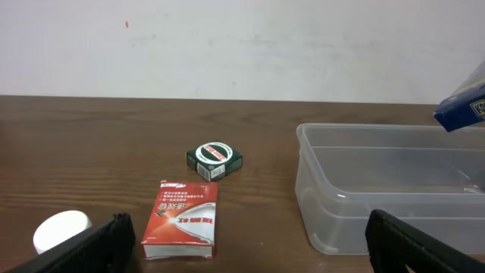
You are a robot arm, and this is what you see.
<question>Were the photo reflected across its horizontal midline, where would the white round cap at pixel <70, 222> end up, right or left?
[A] right
[B] left</question>
<answer>[B]</answer>
<question>The container at pixel <403, 170> would end up on which side, left or right, if the picture were turned through 360°?
[A] right
[B] left</question>
<answer>[A]</answer>
